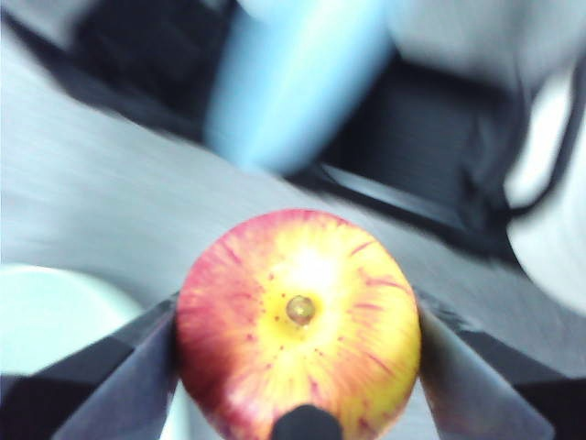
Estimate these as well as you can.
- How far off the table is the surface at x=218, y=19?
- It's 1.9 centimetres up.
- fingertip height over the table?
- The drop is 9.8 centimetres.
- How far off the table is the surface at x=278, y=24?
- Its height is 12.1 centimetres.
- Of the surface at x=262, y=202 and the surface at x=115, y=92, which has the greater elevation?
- It's the surface at x=115, y=92.
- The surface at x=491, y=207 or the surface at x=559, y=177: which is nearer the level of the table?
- The surface at x=491, y=207 is lower.
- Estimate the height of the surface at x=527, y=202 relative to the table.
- Its height is 3.2 centimetres.
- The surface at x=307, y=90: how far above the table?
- It's 10.4 centimetres up.
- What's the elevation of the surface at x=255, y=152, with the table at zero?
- Its height is 8.3 centimetres.
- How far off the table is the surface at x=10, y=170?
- It's 0.0 centimetres up.
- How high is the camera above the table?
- The camera is at 23.0 centimetres.
